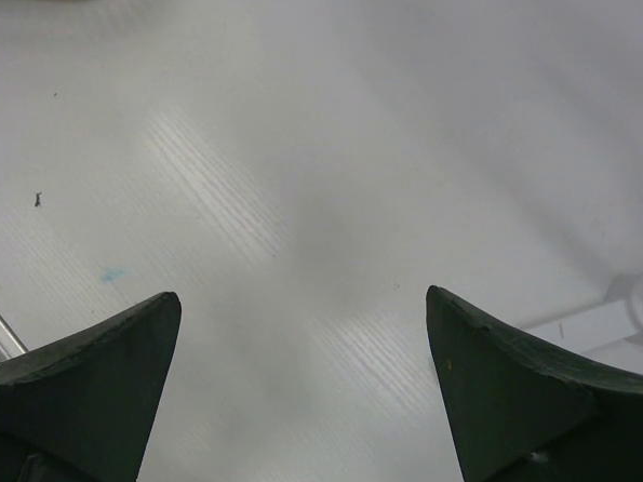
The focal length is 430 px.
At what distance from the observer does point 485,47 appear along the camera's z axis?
1.329 feet

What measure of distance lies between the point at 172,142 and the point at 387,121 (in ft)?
0.60

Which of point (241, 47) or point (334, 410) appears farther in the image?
point (241, 47)

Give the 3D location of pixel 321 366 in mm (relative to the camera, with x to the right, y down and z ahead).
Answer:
(0, 95, 323)

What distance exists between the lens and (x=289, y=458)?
1.003 ft

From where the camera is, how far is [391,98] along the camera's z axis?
15.03 inches

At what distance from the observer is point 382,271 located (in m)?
0.34

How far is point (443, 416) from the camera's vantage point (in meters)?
0.32

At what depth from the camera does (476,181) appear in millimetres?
372

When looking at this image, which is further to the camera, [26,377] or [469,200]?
[469,200]

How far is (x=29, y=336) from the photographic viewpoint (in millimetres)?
306

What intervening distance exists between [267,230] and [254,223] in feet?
0.04

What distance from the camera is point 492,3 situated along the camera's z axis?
0.42 metres

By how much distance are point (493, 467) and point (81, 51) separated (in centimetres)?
42.1

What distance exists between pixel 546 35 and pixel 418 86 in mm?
147

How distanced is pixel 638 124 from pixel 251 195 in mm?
367

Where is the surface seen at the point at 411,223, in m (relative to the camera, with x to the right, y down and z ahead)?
(0.074, -0.015, 0.357)

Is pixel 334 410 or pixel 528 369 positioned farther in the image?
pixel 334 410

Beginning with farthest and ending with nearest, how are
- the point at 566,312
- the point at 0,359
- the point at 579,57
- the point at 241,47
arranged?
the point at 579,57
the point at 241,47
the point at 566,312
the point at 0,359

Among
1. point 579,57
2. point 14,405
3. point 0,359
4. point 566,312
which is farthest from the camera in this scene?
point 579,57

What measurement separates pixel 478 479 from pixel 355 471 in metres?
0.23

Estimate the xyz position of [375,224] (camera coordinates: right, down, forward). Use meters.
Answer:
(0.044, -0.014, 0.353)

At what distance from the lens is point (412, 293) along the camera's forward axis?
343 millimetres
